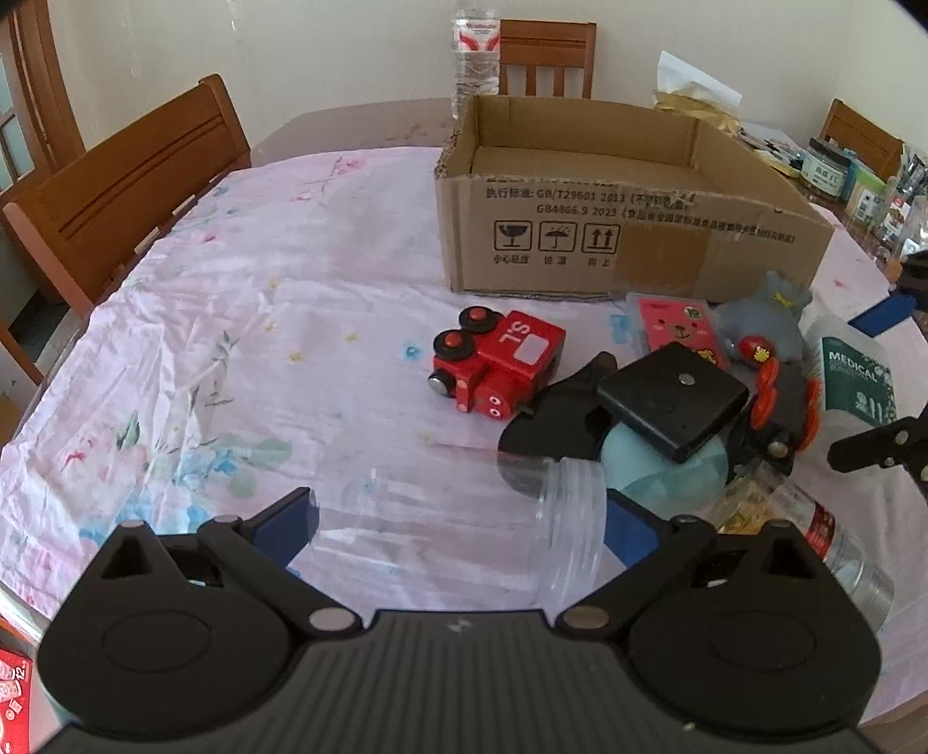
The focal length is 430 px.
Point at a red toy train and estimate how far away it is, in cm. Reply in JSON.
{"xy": [491, 365], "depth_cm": 18.7}
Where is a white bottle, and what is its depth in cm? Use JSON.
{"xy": [475, 27], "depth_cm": 38.9}
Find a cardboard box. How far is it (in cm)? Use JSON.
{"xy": [562, 197], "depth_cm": 19.7}
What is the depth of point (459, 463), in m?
0.184
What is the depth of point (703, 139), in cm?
33.9
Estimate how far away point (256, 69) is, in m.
1.004
